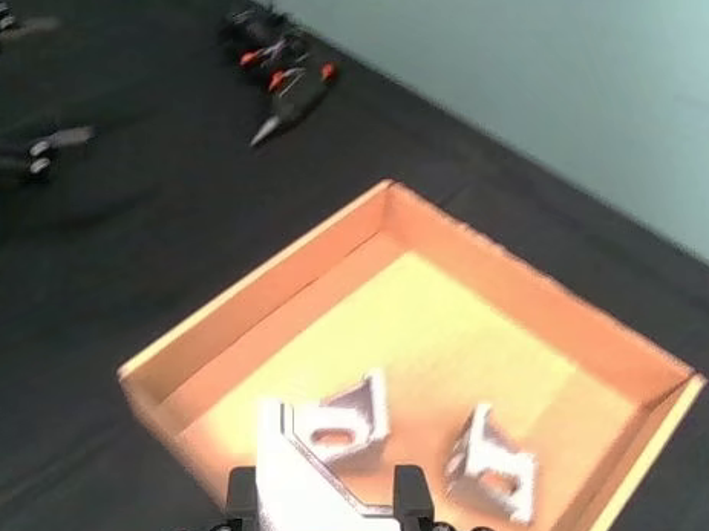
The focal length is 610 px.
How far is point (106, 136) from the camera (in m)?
0.468
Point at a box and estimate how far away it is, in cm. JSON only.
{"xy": [395, 288], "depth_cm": 37.3}
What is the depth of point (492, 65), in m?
0.766
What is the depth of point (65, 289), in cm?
36.9
